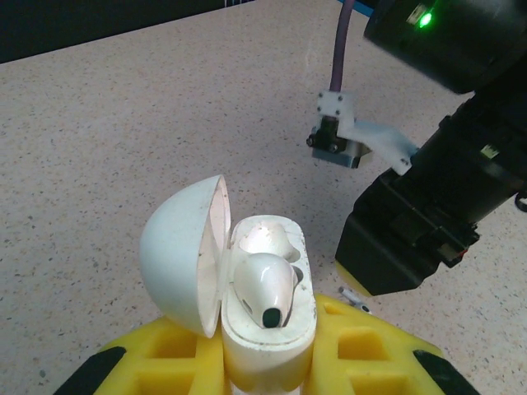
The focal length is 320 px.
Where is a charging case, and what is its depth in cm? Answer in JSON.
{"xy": [191, 254], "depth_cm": 6.0}
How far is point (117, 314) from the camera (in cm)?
25.6
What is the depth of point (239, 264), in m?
0.070
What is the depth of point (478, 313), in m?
0.291
